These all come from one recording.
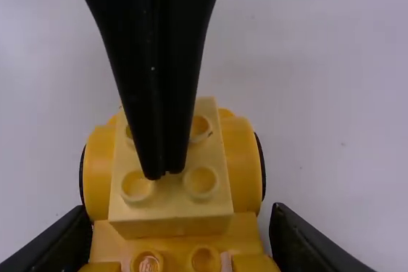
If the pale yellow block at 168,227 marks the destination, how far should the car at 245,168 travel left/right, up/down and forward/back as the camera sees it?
2.2 centimeters to the left, 1.3 centimeters down and 1.1 centimeters back
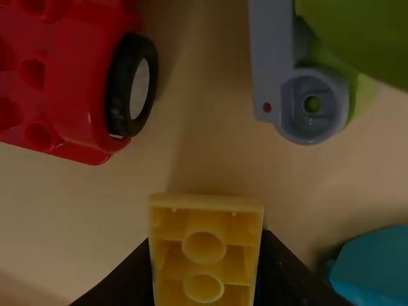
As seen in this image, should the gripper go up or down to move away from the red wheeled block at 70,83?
Down
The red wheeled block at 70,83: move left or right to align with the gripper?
Right
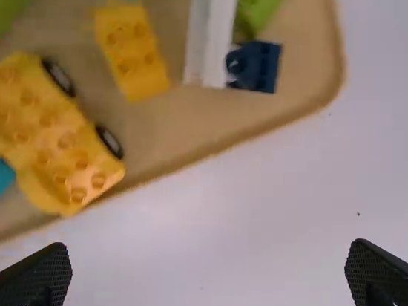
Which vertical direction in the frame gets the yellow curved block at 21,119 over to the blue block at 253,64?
Up
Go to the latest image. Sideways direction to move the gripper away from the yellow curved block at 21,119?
Right
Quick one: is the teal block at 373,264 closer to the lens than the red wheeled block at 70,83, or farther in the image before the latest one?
Farther
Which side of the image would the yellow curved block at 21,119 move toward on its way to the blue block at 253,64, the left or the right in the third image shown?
Right
